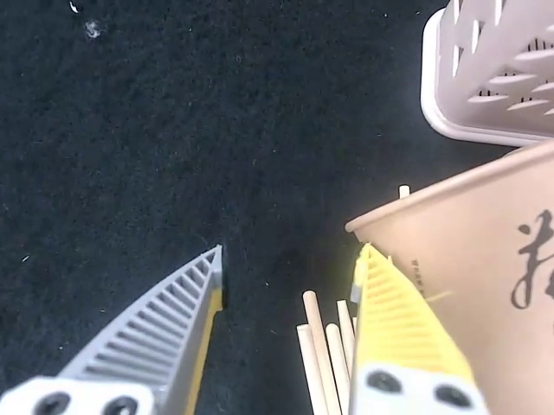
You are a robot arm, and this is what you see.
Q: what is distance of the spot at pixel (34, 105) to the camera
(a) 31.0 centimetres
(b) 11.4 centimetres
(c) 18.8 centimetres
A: (c)
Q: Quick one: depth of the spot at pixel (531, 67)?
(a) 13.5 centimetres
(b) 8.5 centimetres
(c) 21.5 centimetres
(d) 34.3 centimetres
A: (a)
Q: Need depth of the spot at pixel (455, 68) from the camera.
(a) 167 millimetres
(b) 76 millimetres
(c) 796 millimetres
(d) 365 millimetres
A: (a)
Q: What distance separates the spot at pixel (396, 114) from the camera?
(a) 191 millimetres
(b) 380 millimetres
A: (a)
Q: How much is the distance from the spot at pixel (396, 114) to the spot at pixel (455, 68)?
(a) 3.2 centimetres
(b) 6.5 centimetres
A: (a)
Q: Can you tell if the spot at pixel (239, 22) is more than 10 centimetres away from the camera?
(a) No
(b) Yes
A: (b)
